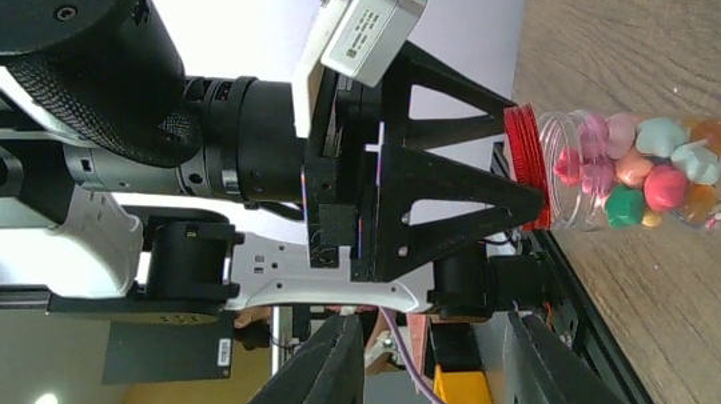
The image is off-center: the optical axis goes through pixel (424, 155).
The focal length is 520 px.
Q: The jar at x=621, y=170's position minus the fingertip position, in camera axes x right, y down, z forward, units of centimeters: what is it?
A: (9.5, -2.7, 16.0)
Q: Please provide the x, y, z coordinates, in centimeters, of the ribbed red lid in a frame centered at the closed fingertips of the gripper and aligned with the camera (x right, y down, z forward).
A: (4.4, -5.0, 14.9)
